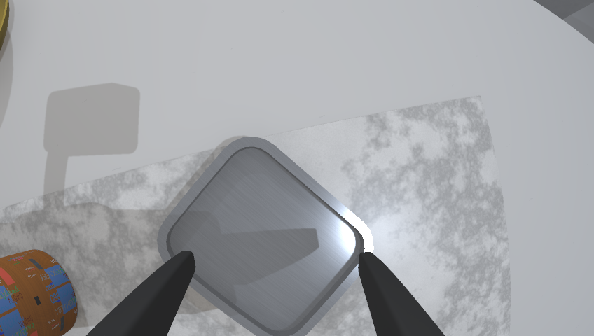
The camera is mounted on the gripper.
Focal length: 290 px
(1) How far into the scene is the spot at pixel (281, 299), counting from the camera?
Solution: About 6.6 inches.
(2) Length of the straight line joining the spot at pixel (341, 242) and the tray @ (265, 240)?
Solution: It's about 1.8 inches.
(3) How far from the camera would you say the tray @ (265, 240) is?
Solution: 6.7 inches.
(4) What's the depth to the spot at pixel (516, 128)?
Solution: Roughly 8.1 inches.
